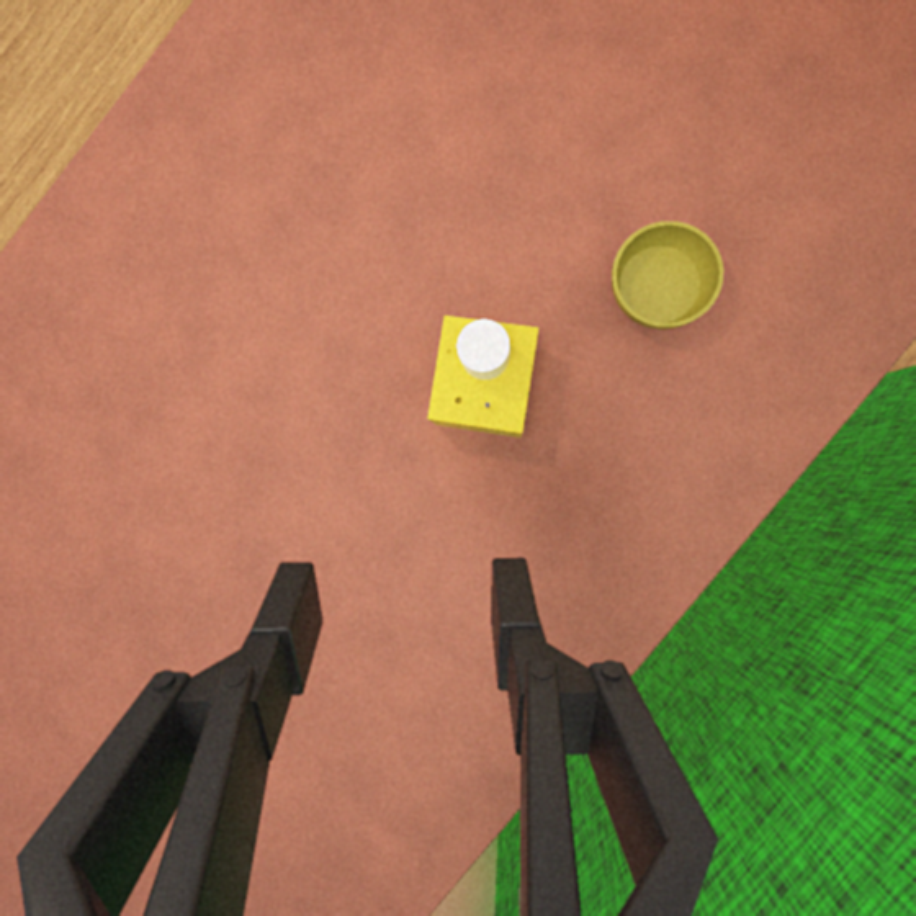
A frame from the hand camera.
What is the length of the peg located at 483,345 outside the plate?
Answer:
approx. 3.6 centimeters
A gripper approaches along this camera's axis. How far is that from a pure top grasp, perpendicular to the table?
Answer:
approx. 6°
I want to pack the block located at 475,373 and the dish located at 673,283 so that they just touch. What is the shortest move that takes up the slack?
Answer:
approx. 7.7 centimeters
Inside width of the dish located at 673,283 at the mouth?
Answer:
approx. 8.8 centimeters
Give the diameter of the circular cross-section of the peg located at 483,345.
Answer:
approx. 4.2 centimeters
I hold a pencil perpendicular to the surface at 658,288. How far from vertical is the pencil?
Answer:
approx. 0°
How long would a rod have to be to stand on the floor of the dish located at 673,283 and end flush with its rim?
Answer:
approx. 2.6 centimeters
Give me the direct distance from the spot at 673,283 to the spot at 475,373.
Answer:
approx. 21.2 centimeters
